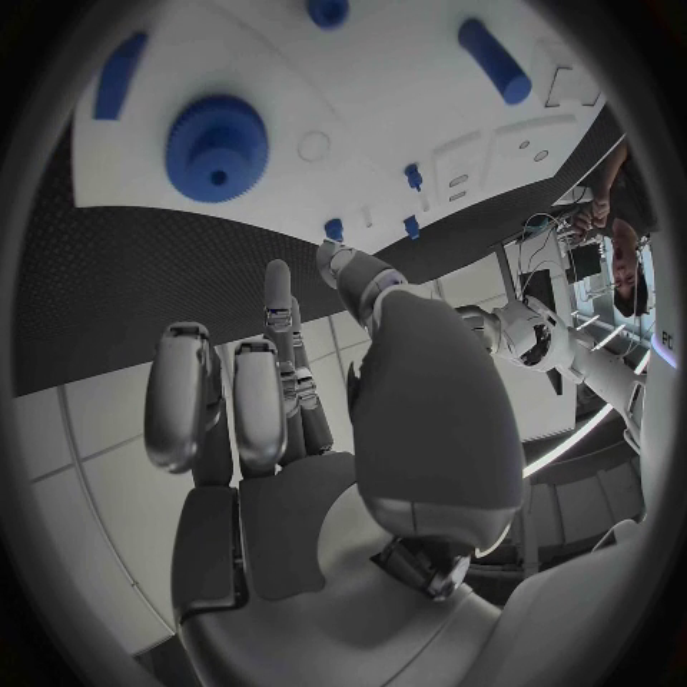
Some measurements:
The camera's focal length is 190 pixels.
The camera depth at the surface at (431,140) is 12.1 cm.
The surface at (400,185) sits 18.0 cm from the camera.
Of the surface at (411,258) and the surface at (404,189), the one with the larger depth is the surface at (411,258).
